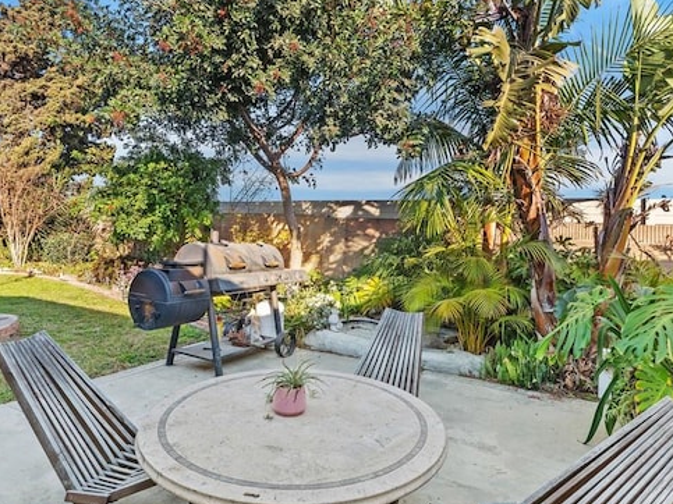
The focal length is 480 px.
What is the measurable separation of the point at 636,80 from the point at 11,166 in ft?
42.7

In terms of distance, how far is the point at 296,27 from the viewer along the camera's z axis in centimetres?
601

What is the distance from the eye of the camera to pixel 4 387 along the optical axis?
4.65 meters

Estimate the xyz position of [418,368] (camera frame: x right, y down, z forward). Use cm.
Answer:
(58, 82, 342)

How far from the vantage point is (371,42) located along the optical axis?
593cm

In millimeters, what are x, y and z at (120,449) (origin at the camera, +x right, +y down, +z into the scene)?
(-1164, 1061, 2598)

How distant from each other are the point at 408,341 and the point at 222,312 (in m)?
3.39

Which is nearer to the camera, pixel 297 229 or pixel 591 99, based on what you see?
pixel 591 99

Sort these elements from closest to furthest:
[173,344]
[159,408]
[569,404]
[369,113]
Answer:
[159,408]
[569,404]
[173,344]
[369,113]

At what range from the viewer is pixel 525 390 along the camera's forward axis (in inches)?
189

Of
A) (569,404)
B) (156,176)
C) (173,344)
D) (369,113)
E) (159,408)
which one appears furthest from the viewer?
(156,176)

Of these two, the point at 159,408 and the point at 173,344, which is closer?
the point at 159,408

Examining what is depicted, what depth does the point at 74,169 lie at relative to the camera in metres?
13.0

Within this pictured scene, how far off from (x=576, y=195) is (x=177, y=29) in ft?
18.5

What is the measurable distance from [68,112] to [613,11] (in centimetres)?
1341

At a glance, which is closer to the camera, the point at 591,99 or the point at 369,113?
the point at 591,99

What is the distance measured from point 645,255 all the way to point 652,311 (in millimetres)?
4451

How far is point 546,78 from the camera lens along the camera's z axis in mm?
4848

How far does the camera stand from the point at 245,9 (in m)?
5.61

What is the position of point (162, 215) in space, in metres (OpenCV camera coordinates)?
(-3.02, -0.64, 8.26)

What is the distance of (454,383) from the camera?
500 centimetres

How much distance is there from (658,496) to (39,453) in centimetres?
361

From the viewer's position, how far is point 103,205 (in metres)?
8.23
